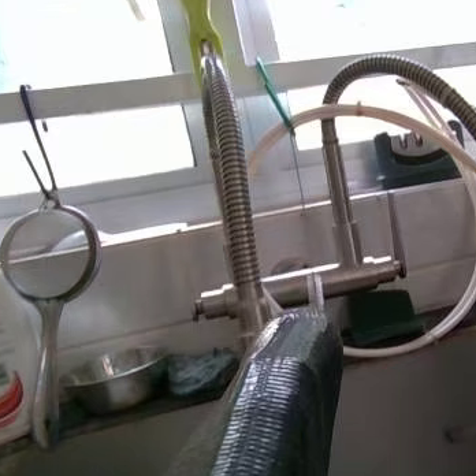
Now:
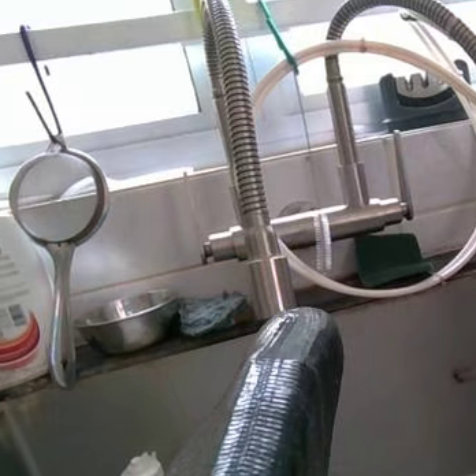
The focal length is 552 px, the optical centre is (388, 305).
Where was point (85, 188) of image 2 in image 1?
[77, 241]
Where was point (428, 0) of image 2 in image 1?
[424, 70]
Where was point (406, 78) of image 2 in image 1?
[401, 137]
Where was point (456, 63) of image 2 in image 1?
[449, 124]
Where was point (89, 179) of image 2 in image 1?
[81, 234]
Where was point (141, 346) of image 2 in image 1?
[128, 406]
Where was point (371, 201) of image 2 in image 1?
[364, 260]
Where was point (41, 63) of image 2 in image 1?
[40, 121]
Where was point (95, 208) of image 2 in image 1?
[86, 263]
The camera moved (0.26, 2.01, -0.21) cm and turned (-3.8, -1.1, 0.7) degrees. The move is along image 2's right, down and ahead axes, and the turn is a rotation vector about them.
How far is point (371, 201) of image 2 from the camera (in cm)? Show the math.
Same point in image 1: (364, 260)
Lens distortion: small
Without the rotation = (364, 260) rotated by (3.8, 1.1, -0.7) degrees = (374, 223)
Shift in y = 223 - 201 = 22 px
Pixels from centre = 223 - 305 = -82 px
Depth = (focal length × move down - pixels from centre × move ahead) / shift = (552 × 2.01 - (-82) × (-0.21)) / 22 = (1109.52 - 17.22) / 22 = 1092.3 / 22 = 49.6 cm
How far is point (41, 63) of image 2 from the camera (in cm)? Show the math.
Same point in image 1: (40, 121)
Lens distortion: small
Without the rotation = (40, 121) rotated by (3.8, 1.1, -0.7) degrees = (44, 86)
Shift in y = 86 - 63 = 23 px
Pixels from centre = 86 - 305 = -219 px
Depth = (focal length × move down - pixels from centre × move ahead) / shift = (552 × 2.01 - (-219) × (-0.21)) / 23 = (1109.52 - 45.99) / 23 = 1063.53 / 23 = 46.2 cm
